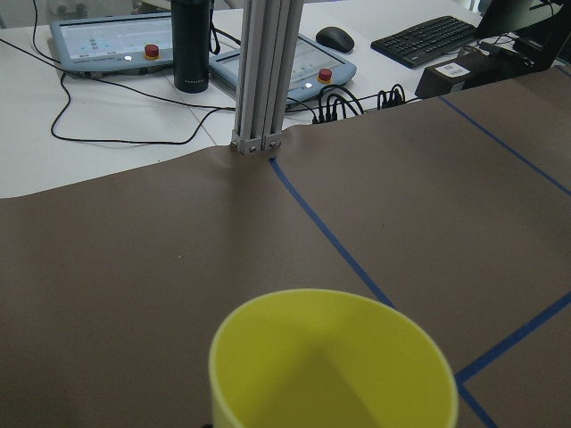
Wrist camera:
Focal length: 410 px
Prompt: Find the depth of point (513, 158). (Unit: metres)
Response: ~0.674 metres.

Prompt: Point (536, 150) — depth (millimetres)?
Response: ~702 millimetres.

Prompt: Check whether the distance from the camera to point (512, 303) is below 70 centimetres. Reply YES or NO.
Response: YES.

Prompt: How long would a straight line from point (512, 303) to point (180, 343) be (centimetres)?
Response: ~36.3 centimetres.

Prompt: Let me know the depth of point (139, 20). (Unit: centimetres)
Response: ~95.9 centimetres.

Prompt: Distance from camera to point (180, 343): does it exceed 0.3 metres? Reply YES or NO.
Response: YES.

